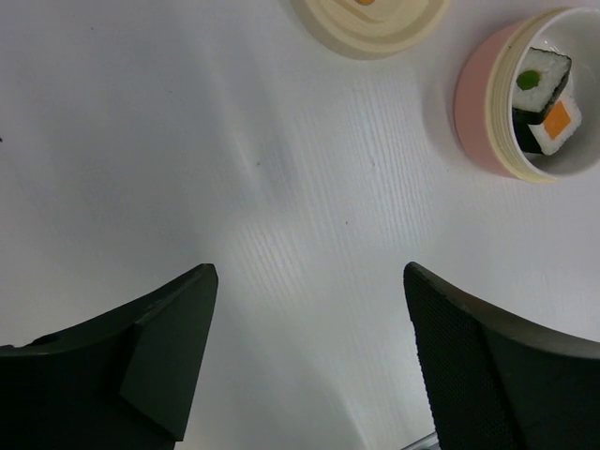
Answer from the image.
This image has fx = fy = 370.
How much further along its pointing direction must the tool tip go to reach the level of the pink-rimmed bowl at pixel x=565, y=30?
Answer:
Roughly 0.181 m.
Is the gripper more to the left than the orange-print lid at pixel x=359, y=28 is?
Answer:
Yep.
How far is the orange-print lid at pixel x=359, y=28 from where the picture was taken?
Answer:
Roughly 0.236 m.
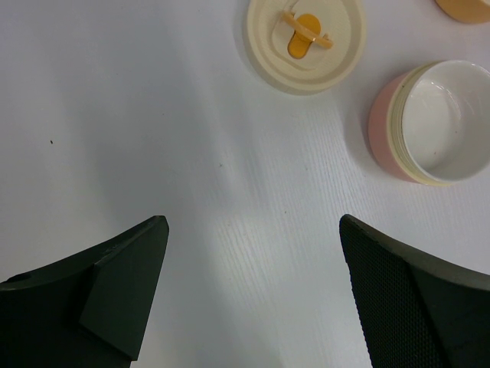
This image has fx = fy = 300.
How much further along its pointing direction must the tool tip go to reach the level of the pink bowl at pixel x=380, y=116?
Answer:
Roughly 0.149 m.
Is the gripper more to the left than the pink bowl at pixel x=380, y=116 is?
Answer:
Yep.
